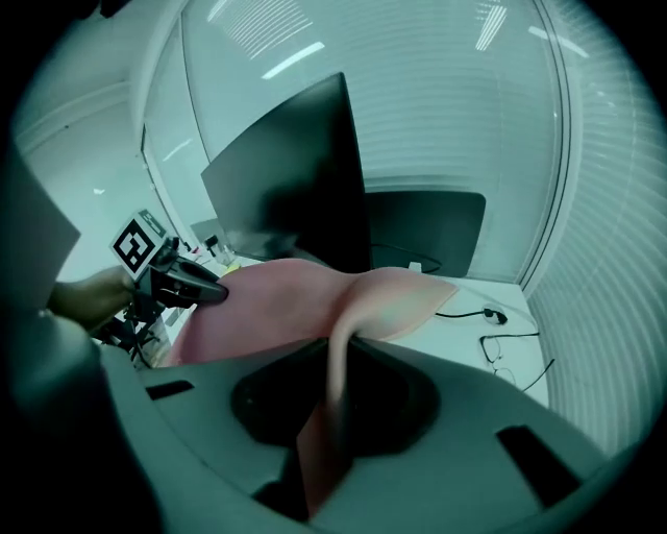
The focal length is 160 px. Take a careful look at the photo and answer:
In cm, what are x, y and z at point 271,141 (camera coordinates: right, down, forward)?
(-12.7, -24.1, 25.2)

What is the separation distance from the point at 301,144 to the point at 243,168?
0.666ft

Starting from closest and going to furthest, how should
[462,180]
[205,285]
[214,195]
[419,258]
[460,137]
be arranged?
[205,285] → [460,137] → [462,180] → [419,258] → [214,195]

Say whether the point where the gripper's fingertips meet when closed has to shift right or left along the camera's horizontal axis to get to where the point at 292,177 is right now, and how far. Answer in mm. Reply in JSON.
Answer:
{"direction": "left", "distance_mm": 78}

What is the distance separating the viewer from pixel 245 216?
43.9 centimetres

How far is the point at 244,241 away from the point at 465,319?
0.724m

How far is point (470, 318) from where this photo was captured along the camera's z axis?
0.979 feet

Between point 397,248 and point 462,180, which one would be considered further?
point 397,248

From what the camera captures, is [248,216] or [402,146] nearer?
[402,146]

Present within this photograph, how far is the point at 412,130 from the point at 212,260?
3.842 feet

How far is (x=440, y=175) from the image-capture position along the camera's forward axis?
0.303 metres

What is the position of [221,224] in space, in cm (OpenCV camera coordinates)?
(-48.9, -16.5, 57.7)

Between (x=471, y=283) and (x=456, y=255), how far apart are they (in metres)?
0.111

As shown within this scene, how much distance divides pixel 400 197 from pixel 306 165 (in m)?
0.226

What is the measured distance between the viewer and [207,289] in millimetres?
201

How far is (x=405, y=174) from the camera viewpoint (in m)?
0.340

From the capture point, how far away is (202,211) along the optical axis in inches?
37.37

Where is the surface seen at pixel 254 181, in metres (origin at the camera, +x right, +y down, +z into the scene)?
(-0.199, -0.200, 0.336)

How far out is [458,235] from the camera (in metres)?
0.325

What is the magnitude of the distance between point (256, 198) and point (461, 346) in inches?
23.42

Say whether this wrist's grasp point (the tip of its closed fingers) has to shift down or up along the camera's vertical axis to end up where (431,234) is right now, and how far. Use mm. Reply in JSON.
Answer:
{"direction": "up", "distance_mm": 126}

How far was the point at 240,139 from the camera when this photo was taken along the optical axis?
280 millimetres

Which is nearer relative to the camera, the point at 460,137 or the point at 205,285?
the point at 205,285

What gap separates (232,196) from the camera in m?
0.417

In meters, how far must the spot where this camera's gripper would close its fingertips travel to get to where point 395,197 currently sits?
0.355

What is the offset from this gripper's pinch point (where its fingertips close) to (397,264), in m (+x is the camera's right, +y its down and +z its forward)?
(0.194, -0.050, 0.352)

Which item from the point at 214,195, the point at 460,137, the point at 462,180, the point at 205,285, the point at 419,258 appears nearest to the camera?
the point at 205,285
